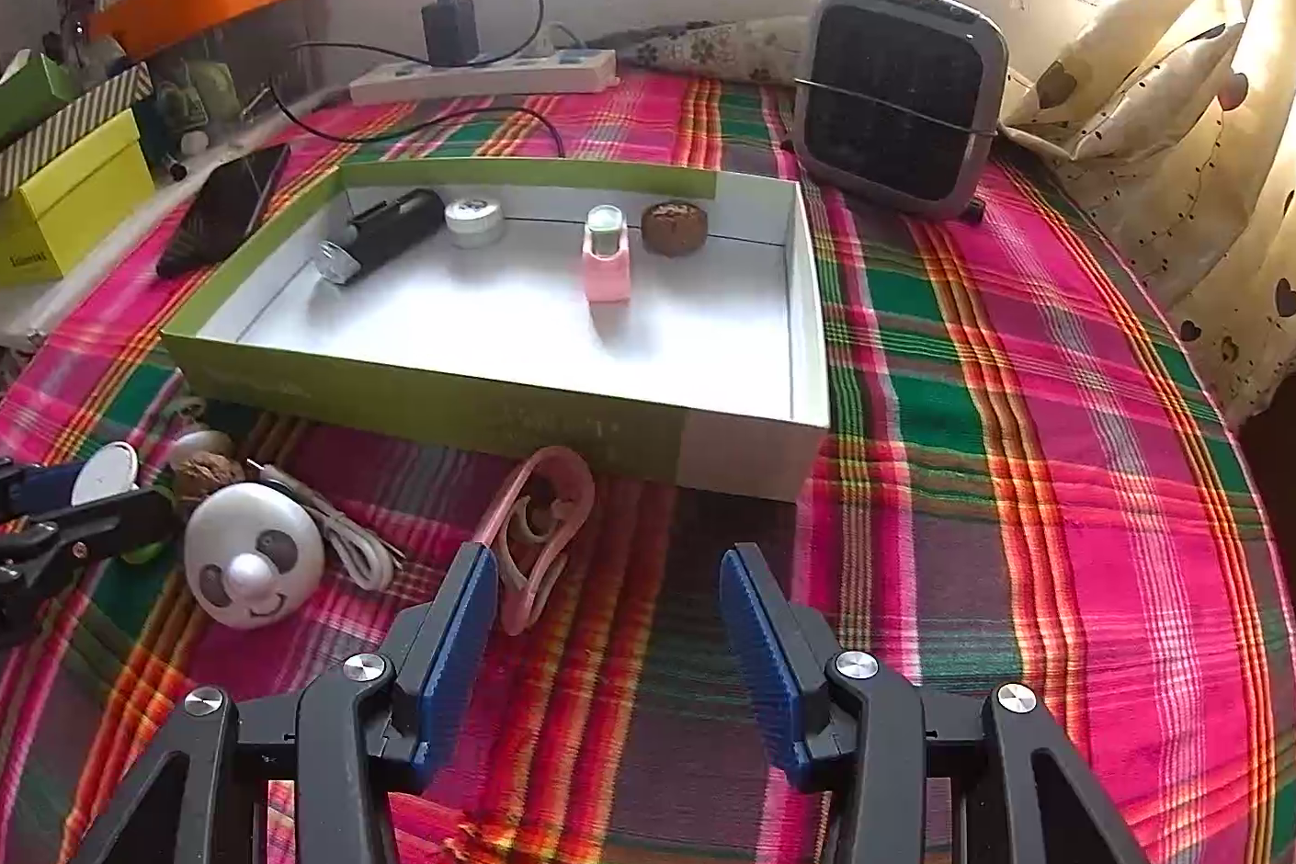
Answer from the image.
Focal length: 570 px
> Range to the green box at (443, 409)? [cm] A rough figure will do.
Maybe 16 centimeters.
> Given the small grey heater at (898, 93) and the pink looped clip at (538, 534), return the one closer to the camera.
The pink looped clip is closer to the camera.
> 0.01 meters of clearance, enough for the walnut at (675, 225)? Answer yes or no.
No
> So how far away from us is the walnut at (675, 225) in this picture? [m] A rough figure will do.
Around 0.23 meters.
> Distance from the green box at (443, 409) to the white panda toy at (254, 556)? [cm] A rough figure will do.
I'd say 7 centimeters.
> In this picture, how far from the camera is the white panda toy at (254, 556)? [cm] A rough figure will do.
Roughly 13 centimeters.
